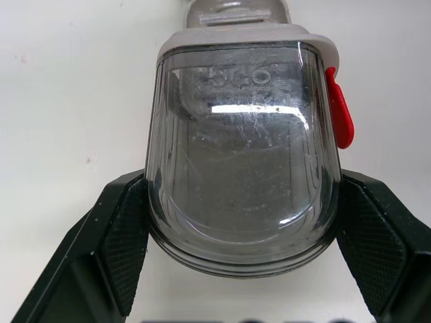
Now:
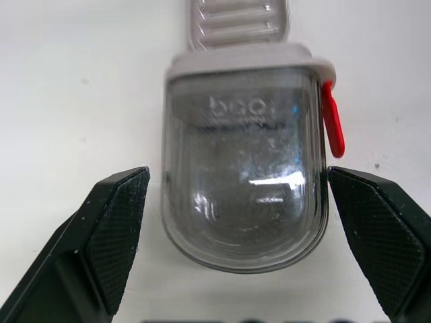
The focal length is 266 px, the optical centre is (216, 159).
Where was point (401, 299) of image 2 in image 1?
on the gripper
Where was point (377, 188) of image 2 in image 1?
on the gripper
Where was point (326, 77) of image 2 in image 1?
moved
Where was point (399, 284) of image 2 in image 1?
on the gripper
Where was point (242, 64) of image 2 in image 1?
moved
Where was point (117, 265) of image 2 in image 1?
on the gripper
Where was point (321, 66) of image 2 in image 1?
moved
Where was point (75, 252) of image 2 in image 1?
on the gripper
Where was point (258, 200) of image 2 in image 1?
moved
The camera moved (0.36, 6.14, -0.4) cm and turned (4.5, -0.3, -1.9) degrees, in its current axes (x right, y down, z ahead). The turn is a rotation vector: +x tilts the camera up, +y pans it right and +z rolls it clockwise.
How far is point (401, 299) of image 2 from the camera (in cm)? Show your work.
Match in image 1: it moves with the camera, so can't triangulate
Estimated depth ≈ 6.4 cm
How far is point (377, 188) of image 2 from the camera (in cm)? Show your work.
Match in image 1: it moves with the camera, so can't triangulate
Estimated depth ≈ 7.1 cm
